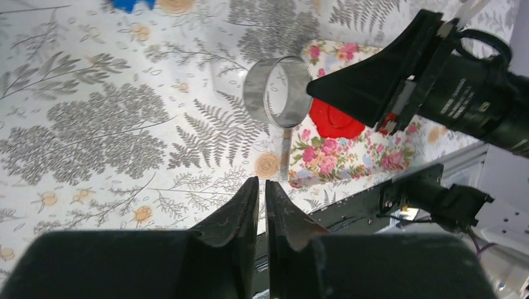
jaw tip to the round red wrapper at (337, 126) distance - 30.0 cm
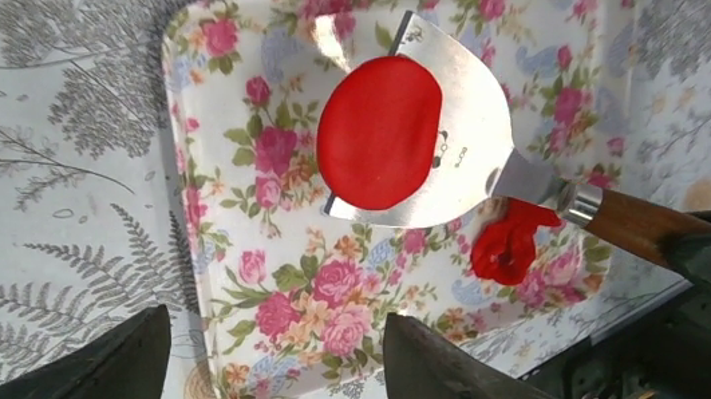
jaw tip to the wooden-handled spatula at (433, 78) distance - 14.3 cm
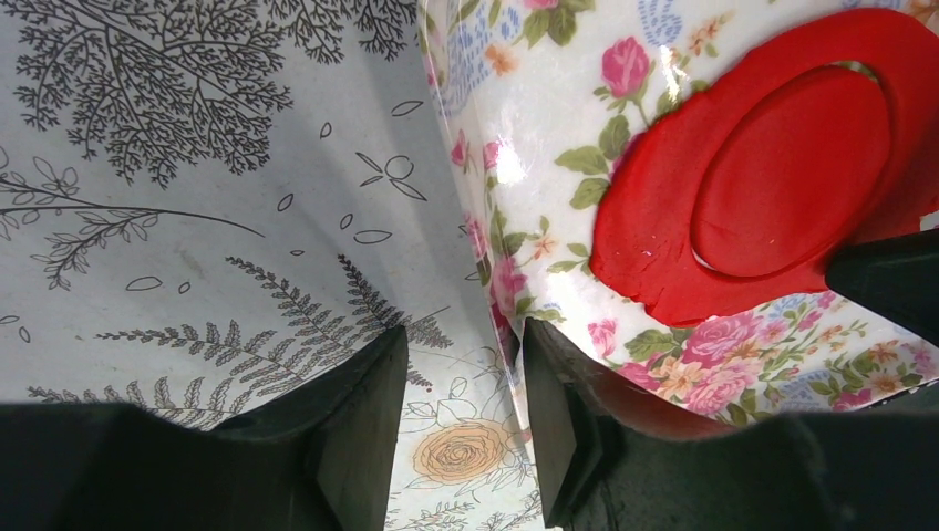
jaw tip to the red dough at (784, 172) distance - 10.5 cm
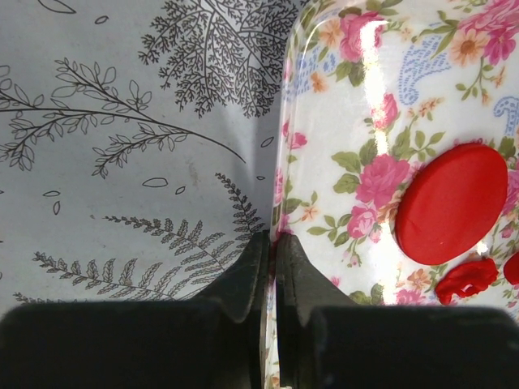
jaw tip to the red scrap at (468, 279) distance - 12.4 cm
